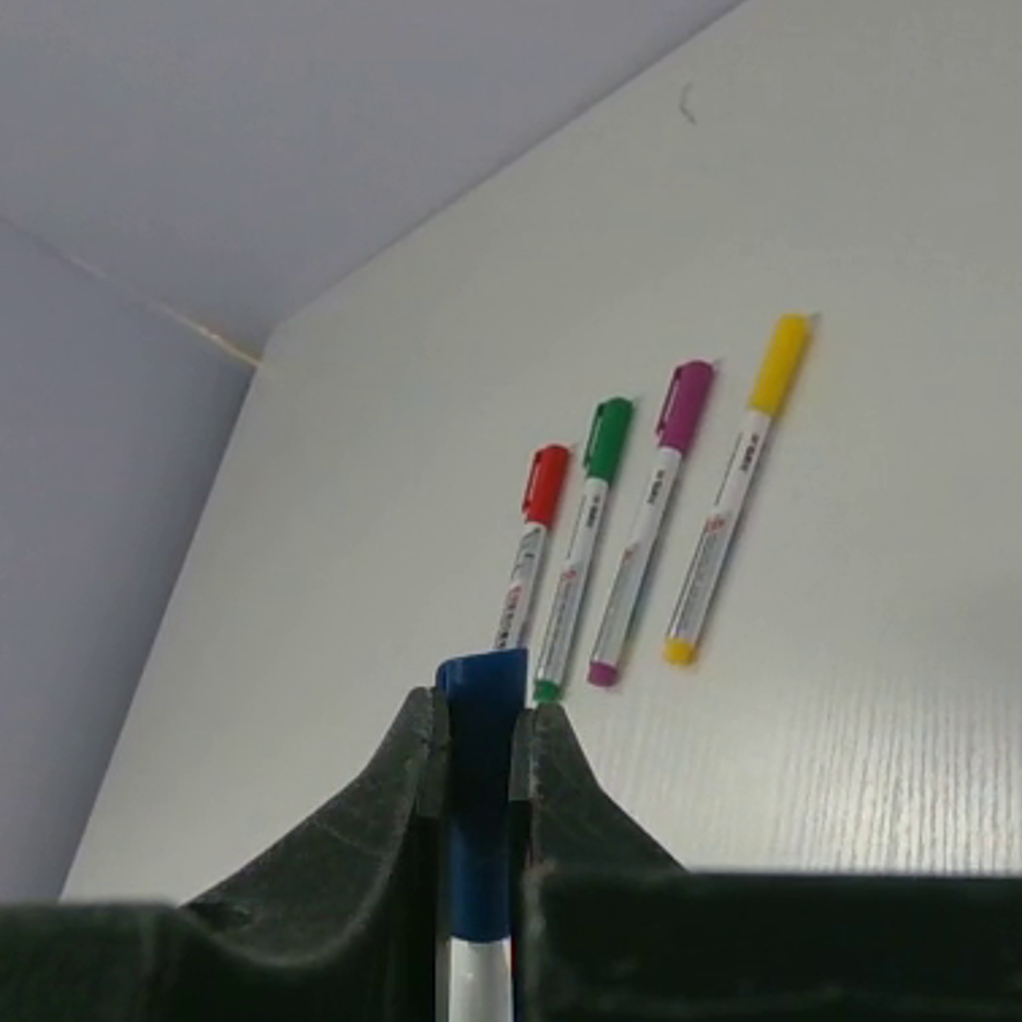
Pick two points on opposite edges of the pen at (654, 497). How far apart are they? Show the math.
Physical size: about 14.1 cm
Endpoints: (595, 685), (698, 360)
Apparent size = sqrt((698 - 595)^2 + (685 - 360)^2) = 341 px
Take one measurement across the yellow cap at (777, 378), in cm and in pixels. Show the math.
Physical size: about 4.0 cm
Endpoints: (765, 412), (799, 318)
Apparent size = sqrt((799 - 765)^2 + (412 - 318)^2) = 100 px
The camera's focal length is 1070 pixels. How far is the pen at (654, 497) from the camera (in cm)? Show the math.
Depth = focal length * physical size / apparent size = 1070 * 14.1 / 341 = 44.2 cm
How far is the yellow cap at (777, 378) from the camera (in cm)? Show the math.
Depth = focal length * physical size / apparent size = 1070 * 4.0 / 100 = 42.8 cm
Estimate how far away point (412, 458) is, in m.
0.609
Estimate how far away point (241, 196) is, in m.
0.766
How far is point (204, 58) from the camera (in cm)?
65.6
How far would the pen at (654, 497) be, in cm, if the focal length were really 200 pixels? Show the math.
Depth = focal length * physical size / apparent size = 200 * 14.1 / 341 = 8.3 cm
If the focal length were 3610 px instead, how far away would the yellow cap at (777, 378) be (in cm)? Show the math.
Depth = focal length * physical size / apparent size = 3610 * 4.0 / 100 = 144.4 cm
